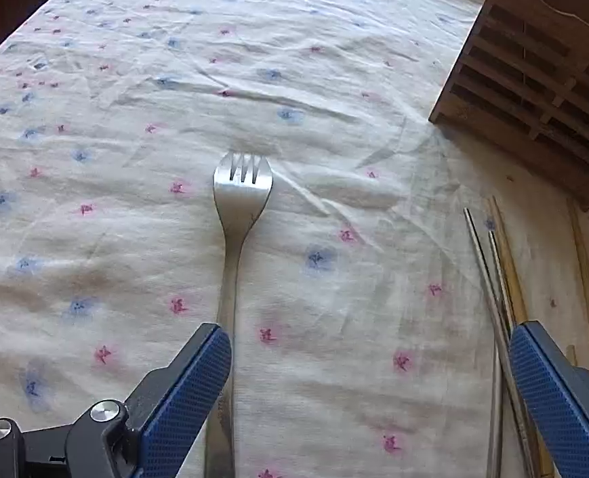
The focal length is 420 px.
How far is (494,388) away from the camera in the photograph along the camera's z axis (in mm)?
168

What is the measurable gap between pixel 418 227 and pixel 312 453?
0.125 m

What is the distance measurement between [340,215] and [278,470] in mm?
124

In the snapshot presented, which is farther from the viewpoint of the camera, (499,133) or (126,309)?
(499,133)

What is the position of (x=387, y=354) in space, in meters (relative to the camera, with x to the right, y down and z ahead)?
(0.038, 0.050, 0.171)

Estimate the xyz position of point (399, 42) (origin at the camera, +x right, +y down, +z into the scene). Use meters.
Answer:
(0.084, -0.166, 0.318)

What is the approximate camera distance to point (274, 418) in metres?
0.150

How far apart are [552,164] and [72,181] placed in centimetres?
29.5

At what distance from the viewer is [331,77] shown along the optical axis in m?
0.275

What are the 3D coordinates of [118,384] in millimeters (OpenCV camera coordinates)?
(-70, 56, 146)

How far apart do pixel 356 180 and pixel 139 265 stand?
0.120 meters

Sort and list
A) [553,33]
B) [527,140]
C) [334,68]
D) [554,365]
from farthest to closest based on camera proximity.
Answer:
[334,68]
[527,140]
[553,33]
[554,365]

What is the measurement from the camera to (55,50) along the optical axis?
24.5 cm

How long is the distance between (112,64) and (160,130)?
7.7cm

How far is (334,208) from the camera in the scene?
0.210 metres

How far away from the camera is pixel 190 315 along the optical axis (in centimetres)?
16.7

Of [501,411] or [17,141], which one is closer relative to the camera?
[501,411]

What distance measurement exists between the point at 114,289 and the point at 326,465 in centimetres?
11.0

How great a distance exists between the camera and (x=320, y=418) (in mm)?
152

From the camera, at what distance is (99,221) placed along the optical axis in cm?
18.2

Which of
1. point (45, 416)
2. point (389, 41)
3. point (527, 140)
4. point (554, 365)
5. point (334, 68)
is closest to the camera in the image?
point (554, 365)

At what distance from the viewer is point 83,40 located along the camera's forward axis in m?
0.255

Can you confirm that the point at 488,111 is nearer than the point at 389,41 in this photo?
Yes
